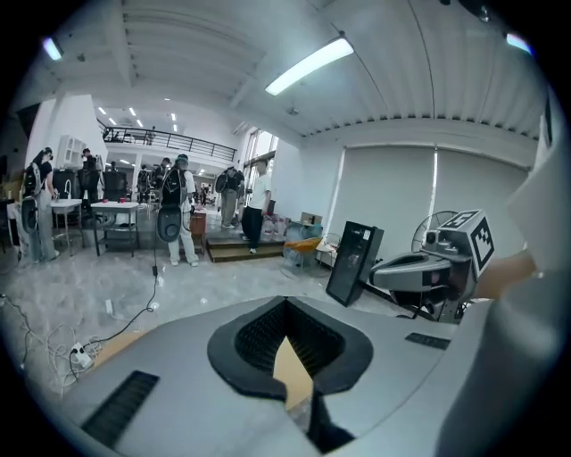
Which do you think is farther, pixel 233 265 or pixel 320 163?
pixel 320 163

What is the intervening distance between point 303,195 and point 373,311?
2795mm

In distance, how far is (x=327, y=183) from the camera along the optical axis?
9.258 ft

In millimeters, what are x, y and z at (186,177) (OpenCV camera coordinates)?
(-1317, -670, 1490)

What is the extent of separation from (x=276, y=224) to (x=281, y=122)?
8.054 feet

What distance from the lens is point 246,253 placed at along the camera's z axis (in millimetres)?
2469

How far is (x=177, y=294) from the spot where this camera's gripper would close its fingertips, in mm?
1771

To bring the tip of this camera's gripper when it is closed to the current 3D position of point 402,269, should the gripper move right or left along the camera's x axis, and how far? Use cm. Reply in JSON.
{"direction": "right", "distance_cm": 13.8}

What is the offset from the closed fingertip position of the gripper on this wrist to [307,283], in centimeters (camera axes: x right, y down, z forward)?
(32.2, 82.9, 192.0)

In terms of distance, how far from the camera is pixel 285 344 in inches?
21.64

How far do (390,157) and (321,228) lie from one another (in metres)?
1.923

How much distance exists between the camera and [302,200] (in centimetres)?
337.4

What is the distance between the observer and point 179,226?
1.550 m

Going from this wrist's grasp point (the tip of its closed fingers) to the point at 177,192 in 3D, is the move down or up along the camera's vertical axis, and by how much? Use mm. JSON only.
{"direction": "up", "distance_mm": 510}

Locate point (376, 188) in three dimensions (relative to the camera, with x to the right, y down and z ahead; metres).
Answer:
(1.663, -0.717, 2.164)

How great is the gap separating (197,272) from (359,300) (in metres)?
2.398

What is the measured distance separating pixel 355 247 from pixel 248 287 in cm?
146.3

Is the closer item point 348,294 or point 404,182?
point 348,294

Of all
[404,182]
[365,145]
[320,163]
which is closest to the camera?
[404,182]

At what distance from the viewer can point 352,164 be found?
249.3cm

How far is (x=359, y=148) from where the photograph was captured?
7.705 feet

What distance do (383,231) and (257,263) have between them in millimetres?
2090

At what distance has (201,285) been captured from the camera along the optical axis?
146.0cm

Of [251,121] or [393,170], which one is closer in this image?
[393,170]

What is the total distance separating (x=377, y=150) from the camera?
2.090 m

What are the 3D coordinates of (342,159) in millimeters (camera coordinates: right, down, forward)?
(1203, -1481, 2617)

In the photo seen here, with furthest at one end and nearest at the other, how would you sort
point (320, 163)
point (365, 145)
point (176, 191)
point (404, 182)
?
point (320, 163)
point (365, 145)
point (404, 182)
point (176, 191)
